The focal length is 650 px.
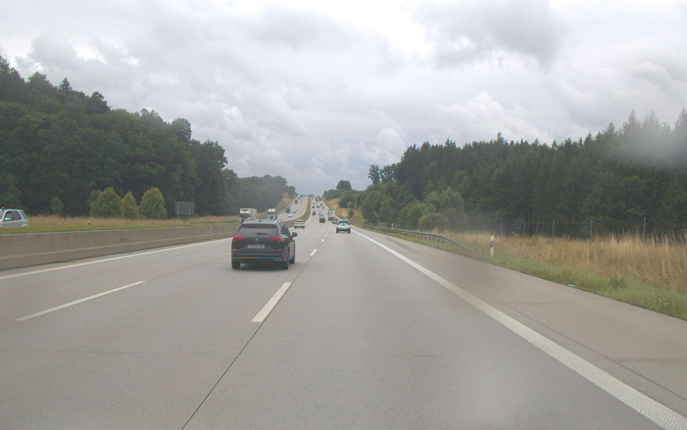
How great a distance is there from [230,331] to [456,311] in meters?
4.11

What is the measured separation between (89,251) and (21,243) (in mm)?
5195

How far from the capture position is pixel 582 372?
6632mm

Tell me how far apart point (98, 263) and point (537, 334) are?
55.5ft

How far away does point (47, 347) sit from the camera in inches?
301

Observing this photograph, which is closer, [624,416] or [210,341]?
[624,416]

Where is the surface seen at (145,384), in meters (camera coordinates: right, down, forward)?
(-1.82, 1.48, 5.94)

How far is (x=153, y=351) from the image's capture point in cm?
749

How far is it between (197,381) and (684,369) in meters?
5.02

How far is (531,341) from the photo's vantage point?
8.31 meters

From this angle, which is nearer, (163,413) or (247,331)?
(163,413)

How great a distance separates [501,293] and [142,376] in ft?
30.3

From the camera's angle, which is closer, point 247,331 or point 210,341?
point 210,341

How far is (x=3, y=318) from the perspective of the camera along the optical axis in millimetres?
9789

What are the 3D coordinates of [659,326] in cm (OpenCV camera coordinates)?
(473, 158, 962)

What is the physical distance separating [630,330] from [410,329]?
317cm

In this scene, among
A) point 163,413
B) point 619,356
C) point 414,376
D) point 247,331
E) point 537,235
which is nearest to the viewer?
point 163,413

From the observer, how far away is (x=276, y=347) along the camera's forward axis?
7.80m

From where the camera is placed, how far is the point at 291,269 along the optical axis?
64.2ft

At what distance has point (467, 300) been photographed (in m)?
12.5

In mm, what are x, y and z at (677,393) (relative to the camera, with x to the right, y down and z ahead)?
(3029, 1546, 5835)

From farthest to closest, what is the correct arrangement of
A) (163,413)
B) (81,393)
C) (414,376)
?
1. (414,376)
2. (81,393)
3. (163,413)

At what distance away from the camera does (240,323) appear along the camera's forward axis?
959 centimetres
